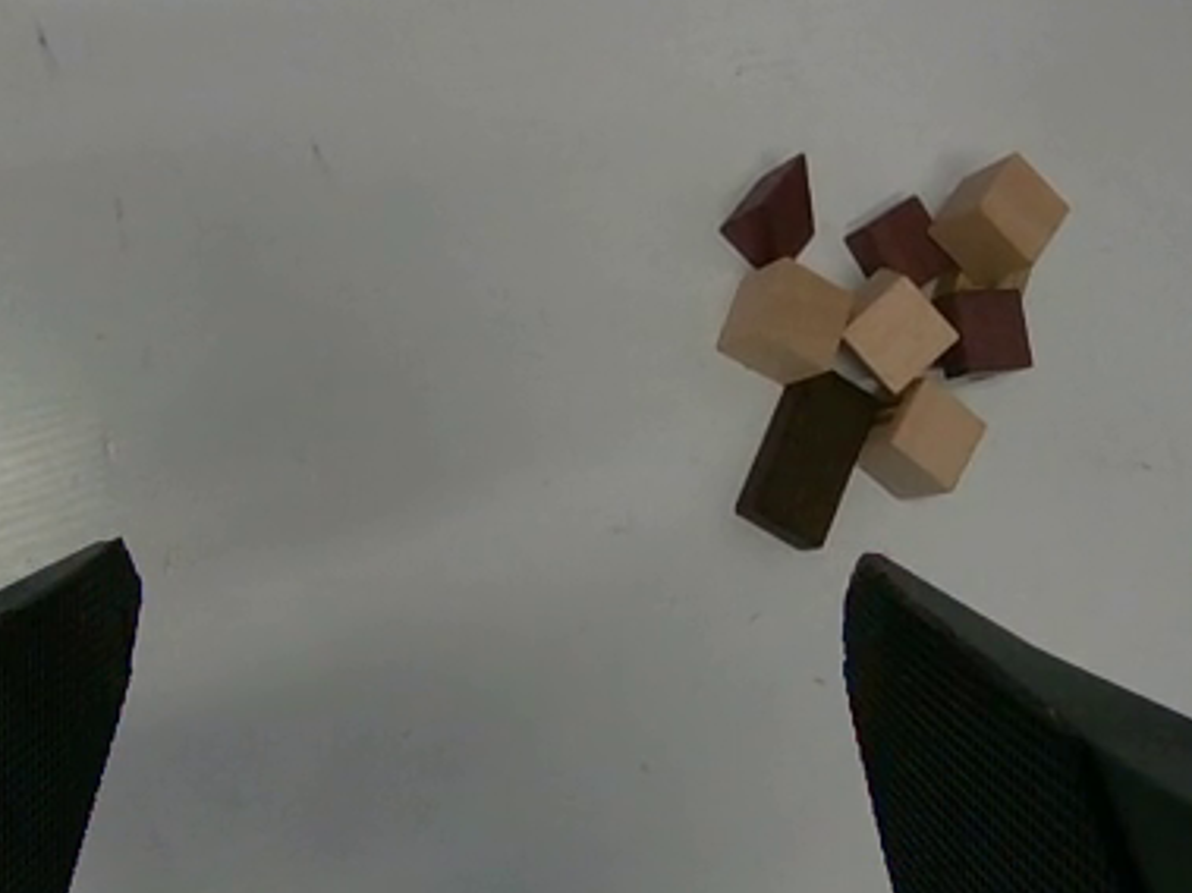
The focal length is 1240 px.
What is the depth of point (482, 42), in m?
0.415
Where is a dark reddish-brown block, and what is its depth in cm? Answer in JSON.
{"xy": [768, 227], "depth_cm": 42.4}
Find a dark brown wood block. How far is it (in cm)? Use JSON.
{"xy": [825, 416], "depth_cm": 42.2}
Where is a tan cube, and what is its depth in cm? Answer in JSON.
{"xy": [1008, 212], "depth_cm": 42.7}
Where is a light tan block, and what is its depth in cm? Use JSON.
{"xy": [790, 312], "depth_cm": 40.8}
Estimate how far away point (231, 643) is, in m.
0.358
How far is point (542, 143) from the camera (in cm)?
41.7
